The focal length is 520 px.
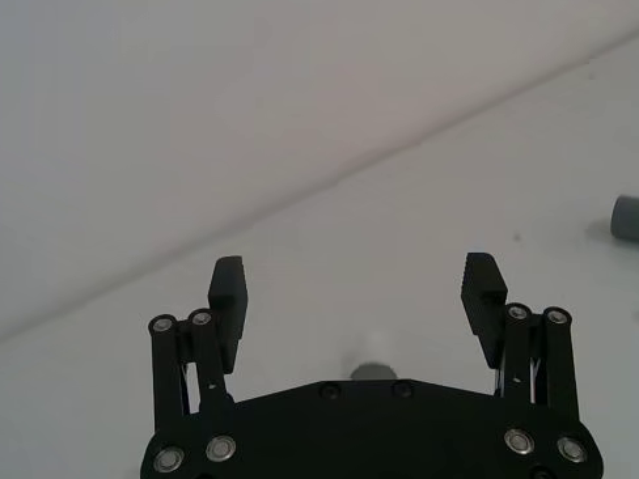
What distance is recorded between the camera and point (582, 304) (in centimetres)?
30.1

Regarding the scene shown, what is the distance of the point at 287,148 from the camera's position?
40.7 cm

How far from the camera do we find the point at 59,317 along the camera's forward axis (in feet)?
1.121

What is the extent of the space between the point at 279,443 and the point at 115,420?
0.210m

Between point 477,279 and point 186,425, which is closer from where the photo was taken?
point 186,425

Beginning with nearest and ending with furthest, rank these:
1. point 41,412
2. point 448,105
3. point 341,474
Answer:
point 341,474
point 41,412
point 448,105

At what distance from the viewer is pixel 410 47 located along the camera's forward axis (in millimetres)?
434

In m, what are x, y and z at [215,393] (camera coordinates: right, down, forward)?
(-0.024, 0.035, 0.121)

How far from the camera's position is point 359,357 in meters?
0.291

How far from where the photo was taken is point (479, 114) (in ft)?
1.704

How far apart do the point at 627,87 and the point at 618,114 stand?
0.077 m

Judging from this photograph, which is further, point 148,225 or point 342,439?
point 148,225

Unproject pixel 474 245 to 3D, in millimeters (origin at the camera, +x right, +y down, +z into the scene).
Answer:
(108, 4, 355)

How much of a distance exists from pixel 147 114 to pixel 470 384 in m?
0.252

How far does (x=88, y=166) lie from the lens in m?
0.323

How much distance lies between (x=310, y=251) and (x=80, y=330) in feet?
0.515

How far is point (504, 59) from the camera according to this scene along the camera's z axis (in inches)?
20.37

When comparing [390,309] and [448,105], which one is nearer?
[390,309]

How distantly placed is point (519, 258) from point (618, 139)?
8.01 inches

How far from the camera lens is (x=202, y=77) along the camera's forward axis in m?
0.340

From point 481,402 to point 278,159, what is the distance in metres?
0.324

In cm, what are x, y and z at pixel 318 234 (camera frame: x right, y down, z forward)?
(0.0, -0.4, 38.5)

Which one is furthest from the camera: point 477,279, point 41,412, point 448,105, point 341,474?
point 448,105
